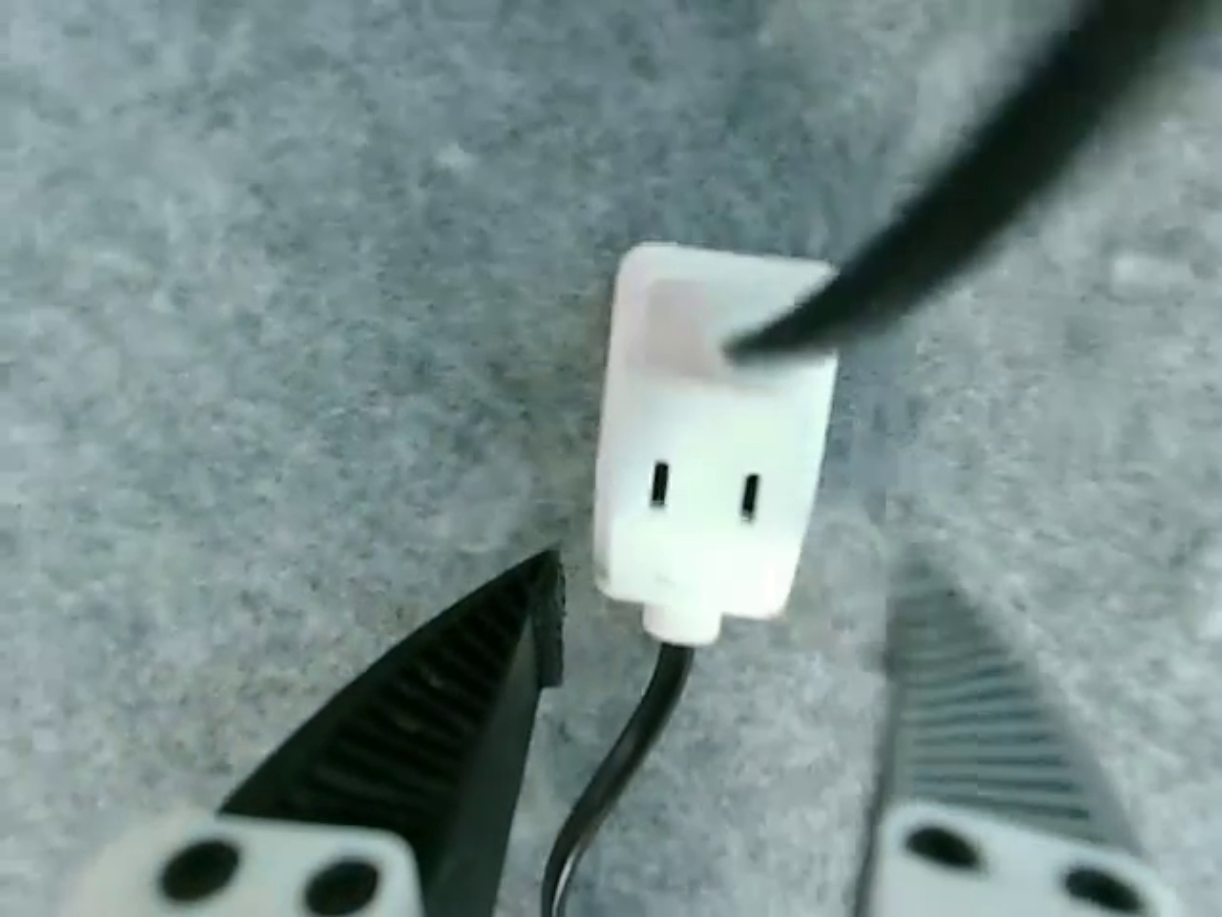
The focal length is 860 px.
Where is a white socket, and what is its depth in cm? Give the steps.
Pixel: (707, 480)
Edges: (600, 435), (822, 462)
Span in pixels = sqrt((822 - 600)**2 + (462 - 435)**2) = 224 px
Actual span ~ 3.1 cm
Distance = focal length * actual span / span in pixels = 860 * 3.1 / 224 = 11.9 cm
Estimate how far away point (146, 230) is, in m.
0.170
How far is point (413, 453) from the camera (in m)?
0.163
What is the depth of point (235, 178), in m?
0.163
